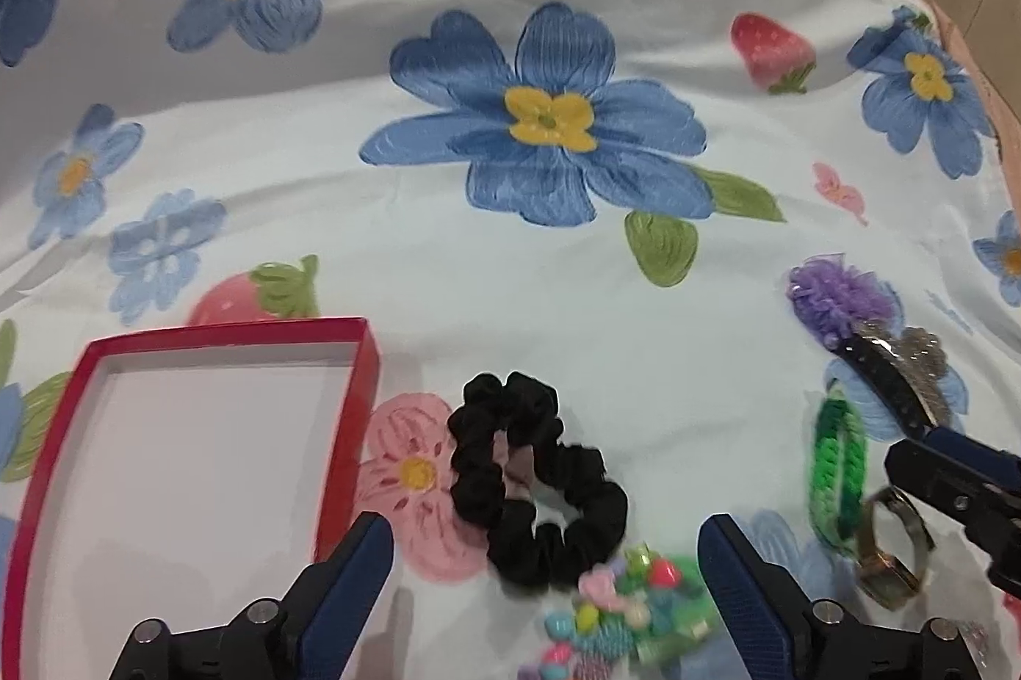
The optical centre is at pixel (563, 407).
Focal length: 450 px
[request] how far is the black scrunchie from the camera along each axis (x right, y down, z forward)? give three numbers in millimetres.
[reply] -8, 3, 172
